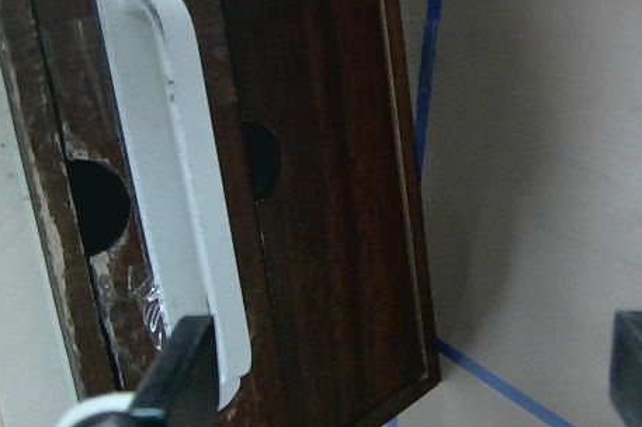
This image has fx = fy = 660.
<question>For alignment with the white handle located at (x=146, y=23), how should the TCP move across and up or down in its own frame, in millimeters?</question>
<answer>Go 97 mm left and 71 mm up.</answer>
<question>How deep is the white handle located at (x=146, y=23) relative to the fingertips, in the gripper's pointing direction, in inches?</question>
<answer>Roughly 4.2 in.</answer>
